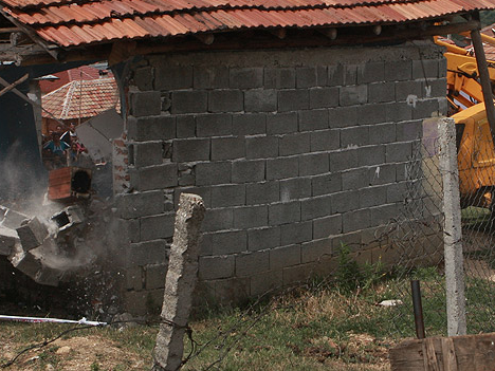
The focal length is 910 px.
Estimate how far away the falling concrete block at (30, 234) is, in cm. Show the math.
Endpoints: (19, 239), (47, 227)
Actual span ≈ 24.9 cm
Span in the image = √((47 - 19)² + (239 - 227)²) = 30 px
Depth = focal length · actual span / span in the image = 910 · 24.9 / 30 = 755.3 cm
